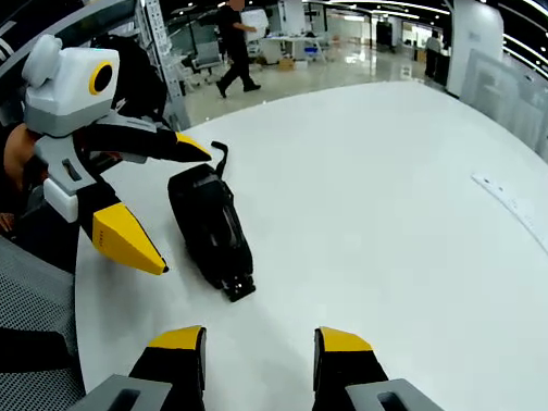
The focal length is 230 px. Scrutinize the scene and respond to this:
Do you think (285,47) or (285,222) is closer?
(285,222)

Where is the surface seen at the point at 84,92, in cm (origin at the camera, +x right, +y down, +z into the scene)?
(-11.8, -7.4, 9.6)

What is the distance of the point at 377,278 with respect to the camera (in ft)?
0.60

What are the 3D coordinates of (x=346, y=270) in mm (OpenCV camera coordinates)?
(65, 57, 193)

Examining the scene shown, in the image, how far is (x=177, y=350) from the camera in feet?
0.24

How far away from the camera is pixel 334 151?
32.9 cm

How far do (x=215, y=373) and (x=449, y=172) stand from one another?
0.40 meters

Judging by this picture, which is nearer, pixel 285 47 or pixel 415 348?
pixel 415 348

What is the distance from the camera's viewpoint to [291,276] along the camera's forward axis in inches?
7.66

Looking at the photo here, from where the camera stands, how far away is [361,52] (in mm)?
4392

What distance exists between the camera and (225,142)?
38.1cm

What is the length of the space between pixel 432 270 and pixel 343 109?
0.38m

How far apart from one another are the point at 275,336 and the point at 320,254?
3.33 inches

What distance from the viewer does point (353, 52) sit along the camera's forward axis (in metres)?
4.36

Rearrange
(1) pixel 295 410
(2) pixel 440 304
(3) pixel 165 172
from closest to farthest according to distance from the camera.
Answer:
(1) pixel 295 410 < (2) pixel 440 304 < (3) pixel 165 172

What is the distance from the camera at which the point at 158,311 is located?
0.18 meters

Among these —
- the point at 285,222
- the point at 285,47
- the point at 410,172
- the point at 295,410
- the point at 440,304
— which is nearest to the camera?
the point at 295,410

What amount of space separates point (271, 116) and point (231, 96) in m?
2.96

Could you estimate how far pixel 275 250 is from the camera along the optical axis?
0.707ft

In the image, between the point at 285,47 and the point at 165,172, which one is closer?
the point at 165,172

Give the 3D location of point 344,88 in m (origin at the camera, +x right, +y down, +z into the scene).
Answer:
(0.200, -0.329, 0.569)

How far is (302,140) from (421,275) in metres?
0.26

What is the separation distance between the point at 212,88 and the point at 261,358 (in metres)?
4.12
